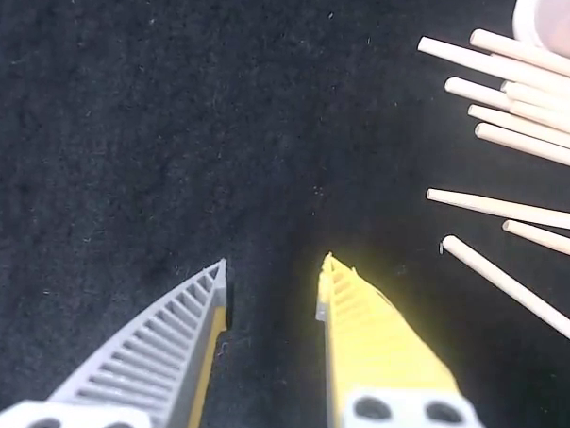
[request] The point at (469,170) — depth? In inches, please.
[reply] 6.5 in.
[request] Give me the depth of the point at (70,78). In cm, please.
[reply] 16.1 cm.
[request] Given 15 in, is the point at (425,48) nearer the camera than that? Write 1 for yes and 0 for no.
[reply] 1
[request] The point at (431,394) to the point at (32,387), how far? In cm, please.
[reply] 14.5 cm.
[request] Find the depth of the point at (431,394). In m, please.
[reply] 0.078 m.
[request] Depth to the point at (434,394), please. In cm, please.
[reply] 7.8 cm.
